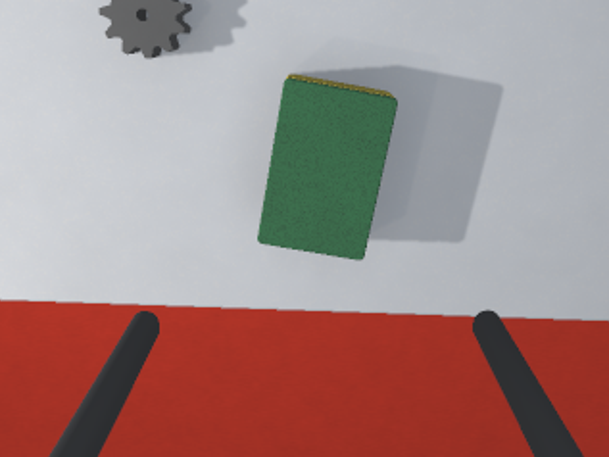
### Could you estimate how far the sponge at pixel x=325, y=166 is from the camera?
33.5 cm

### Please give distance of the gear at pixel x=133, y=14 from the spot at pixel x=116, y=95.
6.0 cm

### What's the depth of the spot at pixel x=219, y=52 in this frame?
34.4 cm

### Give the 3D distance separating the sponge at pixel x=325, y=166 and the spot at pixel x=469, y=144.
10.6 cm

### What distance separates the gear at pixel x=133, y=14 from the camera?
31.8 cm

### How far off is the spot at pixel x=469, y=144 from whoever took this picture?
36.3 cm

### What's the distance between the spot at pixel x=219, y=52 and the spot at pixel x=552, y=31?
21.9 cm

